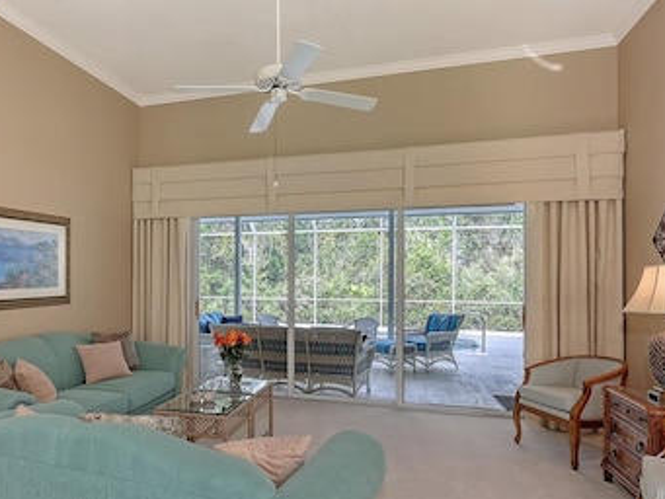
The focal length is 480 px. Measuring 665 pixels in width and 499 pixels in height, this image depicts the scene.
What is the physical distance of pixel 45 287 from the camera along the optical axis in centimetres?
406

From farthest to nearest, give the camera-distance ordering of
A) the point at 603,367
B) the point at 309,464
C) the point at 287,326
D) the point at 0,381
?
the point at 287,326 > the point at 603,367 > the point at 0,381 > the point at 309,464

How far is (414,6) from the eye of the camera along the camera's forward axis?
4.17m

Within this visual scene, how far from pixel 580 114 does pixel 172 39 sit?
3.85 m

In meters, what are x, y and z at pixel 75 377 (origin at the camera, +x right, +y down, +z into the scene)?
(-2.28, 1.13, 3.82)

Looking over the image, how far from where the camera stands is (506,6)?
428 centimetres

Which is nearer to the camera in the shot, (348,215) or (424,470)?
(424,470)

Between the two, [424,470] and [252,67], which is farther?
[252,67]

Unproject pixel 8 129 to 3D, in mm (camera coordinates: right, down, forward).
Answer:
(-2739, -1014, 3701)

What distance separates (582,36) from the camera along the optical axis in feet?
16.0

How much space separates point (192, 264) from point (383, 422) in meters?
2.77

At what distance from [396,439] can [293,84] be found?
3.01 meters

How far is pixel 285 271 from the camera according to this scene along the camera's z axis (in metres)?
5.53

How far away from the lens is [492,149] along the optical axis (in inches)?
194

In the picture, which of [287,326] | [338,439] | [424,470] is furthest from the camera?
[287,326]

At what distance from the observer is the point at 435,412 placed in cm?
506

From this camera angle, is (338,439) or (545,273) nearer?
(338,439)

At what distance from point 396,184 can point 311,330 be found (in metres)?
1.77

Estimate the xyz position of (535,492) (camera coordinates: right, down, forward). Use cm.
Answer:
(129, 160, 328)

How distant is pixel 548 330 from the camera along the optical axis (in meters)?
4.80

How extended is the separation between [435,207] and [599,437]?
2.50m

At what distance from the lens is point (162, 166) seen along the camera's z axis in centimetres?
560

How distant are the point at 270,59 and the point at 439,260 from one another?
9.06ft
